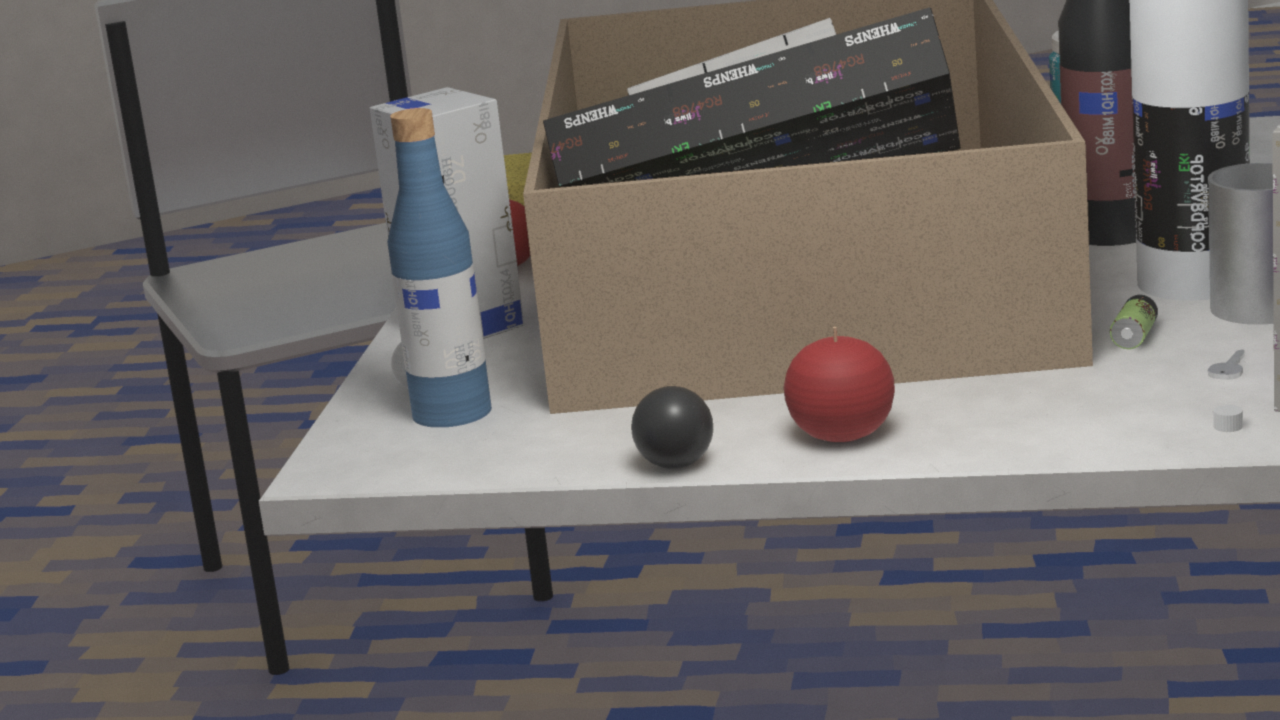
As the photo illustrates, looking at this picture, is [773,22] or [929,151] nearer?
[929,151]

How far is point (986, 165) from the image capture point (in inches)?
64.81

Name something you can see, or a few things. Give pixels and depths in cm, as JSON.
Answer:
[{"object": "key", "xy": [1228, 368], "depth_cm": 165.7}, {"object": "bottle", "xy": [434, 285], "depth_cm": 167.4}]

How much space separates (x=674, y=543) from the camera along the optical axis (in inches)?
131.87

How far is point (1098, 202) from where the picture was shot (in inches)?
76.47

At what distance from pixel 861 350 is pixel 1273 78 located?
4.147 metres

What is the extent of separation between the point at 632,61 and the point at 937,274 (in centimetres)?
63.6

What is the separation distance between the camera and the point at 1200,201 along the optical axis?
1.778m

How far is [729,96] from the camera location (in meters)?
1.742

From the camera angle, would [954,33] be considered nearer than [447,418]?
No

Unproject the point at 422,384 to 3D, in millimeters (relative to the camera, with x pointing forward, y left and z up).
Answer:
(1705, 160, -18)

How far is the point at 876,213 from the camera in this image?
165.9 cm

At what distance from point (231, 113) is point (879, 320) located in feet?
5.765

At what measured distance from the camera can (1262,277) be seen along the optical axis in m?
1.730

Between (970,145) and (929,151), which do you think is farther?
(970,145)

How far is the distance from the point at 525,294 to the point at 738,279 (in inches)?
13.87

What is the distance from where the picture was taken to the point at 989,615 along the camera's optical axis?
3.041 metres

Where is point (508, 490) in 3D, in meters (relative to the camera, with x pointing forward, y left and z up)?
(1.591, 0.090, -0.090)
